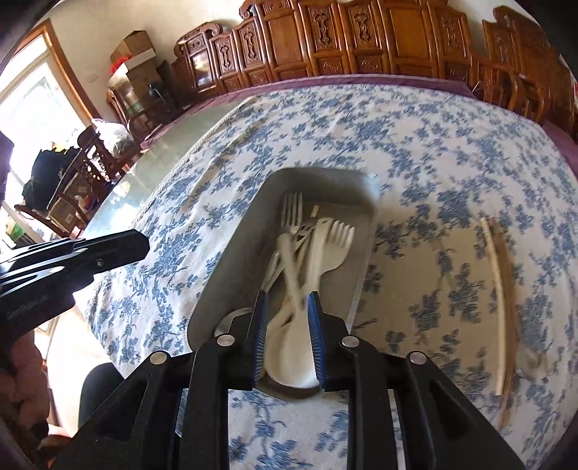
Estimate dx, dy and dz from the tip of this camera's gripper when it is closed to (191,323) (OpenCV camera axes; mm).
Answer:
(-80, 28, 33)

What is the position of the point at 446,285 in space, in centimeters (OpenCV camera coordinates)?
(15.0, 3.9, 16.9)

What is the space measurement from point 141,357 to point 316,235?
262mm

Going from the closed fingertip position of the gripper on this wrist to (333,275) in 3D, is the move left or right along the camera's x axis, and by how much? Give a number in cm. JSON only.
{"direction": "right", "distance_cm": 4.3}

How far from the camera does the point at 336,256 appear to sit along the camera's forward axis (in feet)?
0.693

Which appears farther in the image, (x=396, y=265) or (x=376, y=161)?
(x=376, y=161)

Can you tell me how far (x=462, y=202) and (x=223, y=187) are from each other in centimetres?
35.6

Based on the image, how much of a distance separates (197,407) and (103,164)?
172.9cm

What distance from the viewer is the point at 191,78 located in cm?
129.0

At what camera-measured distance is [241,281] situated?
217 millimetres

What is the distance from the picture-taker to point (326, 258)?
21.3cm

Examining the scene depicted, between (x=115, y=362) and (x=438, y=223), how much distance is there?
461 millimetres

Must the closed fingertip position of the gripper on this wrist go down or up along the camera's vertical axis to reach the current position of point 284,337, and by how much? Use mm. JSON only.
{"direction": "down", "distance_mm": 39}

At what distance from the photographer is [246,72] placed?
44.69 inches

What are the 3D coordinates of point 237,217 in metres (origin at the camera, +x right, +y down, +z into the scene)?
(-0.068, -0.036, 0.296)

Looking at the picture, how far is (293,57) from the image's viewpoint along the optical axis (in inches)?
37.96

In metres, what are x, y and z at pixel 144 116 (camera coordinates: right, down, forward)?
(-1.096, -0.979, 1.234)

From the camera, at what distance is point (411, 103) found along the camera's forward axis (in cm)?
37.0

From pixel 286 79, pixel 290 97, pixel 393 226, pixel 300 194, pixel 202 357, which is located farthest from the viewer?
pixel 286 79

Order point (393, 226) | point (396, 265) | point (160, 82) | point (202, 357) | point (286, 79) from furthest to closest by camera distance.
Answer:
point (160, 82)
point (286, 79)
point (393, 226)
point (396, 265)
point (202, 357)

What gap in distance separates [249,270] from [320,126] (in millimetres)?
315

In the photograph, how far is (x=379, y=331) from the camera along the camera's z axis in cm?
16.9

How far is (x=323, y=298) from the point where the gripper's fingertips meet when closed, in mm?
79

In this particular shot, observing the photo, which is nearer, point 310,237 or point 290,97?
point 310,237

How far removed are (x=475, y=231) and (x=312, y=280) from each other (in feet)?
0.640

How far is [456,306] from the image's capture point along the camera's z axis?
155mm

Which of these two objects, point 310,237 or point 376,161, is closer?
point 310,237
